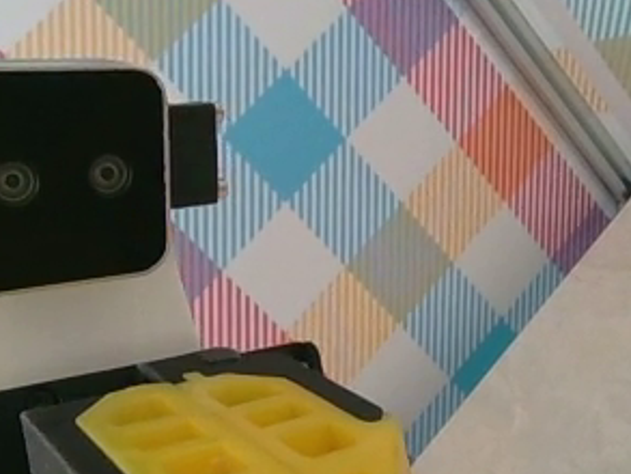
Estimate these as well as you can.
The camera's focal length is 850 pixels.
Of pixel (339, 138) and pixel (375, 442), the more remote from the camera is pixel (339, 138).
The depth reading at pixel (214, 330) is 78.5 centimeters.
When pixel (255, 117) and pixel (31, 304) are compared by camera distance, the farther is pixel (255, 117).
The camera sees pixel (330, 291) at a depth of 82.8 centimeters.
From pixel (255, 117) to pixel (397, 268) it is 20.9 centimeters.
